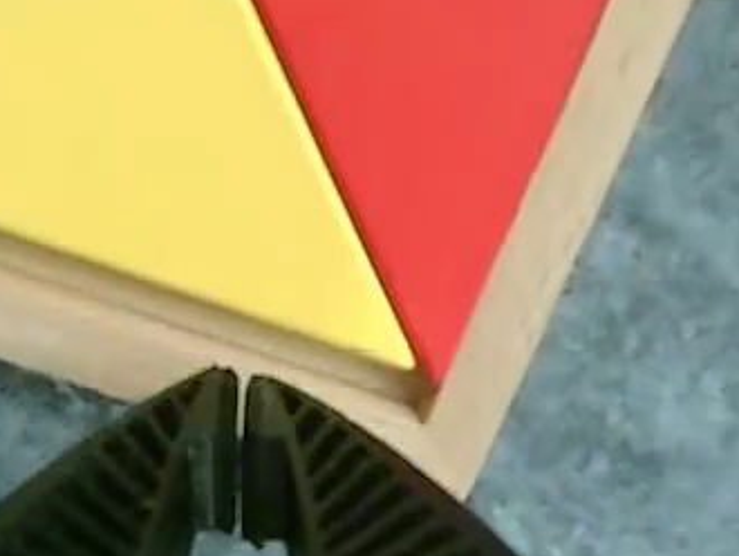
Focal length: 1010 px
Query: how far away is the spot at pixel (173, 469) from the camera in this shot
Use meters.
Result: 0.103 m.
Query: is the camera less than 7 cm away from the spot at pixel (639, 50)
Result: Nope.
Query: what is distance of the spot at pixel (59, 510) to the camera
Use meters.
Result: 0.095 m.
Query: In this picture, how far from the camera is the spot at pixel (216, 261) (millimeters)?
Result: 127 mm.
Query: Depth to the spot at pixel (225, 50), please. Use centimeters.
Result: 12.0 cm.
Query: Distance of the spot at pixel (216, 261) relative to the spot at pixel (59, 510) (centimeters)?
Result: 4.1 cm.
